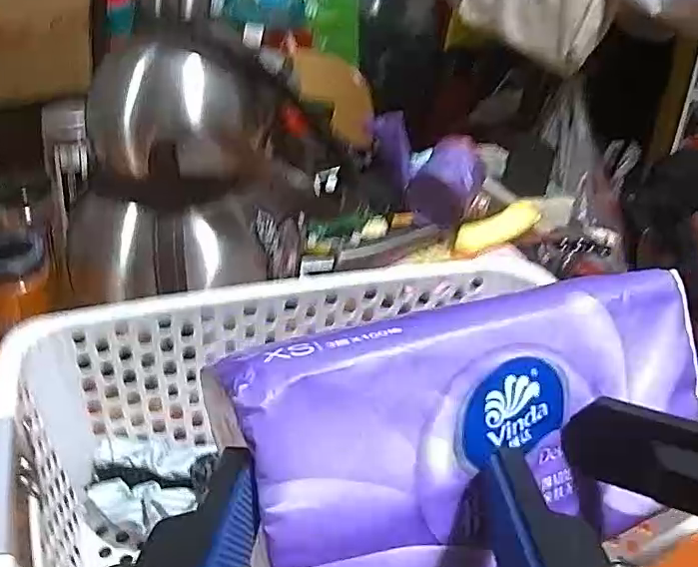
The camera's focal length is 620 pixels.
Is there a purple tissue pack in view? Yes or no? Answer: yes
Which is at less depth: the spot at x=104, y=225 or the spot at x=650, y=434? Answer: the spot at x=650, y=434
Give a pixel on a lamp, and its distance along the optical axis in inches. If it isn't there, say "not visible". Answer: not visible
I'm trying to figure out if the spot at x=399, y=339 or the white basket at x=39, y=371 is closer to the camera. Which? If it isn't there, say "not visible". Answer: the spot at x=399, y=339
